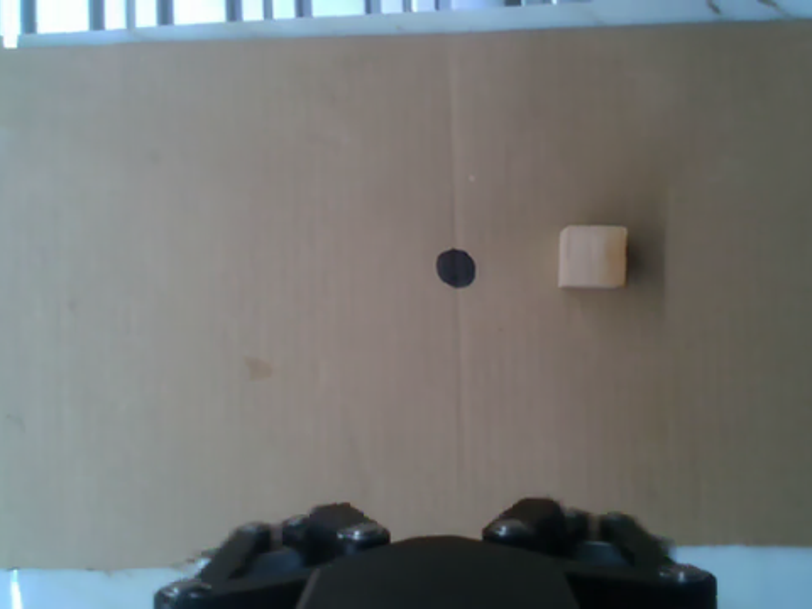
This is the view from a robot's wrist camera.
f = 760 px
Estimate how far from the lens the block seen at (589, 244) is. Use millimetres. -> 381
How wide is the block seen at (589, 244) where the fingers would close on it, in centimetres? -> 3
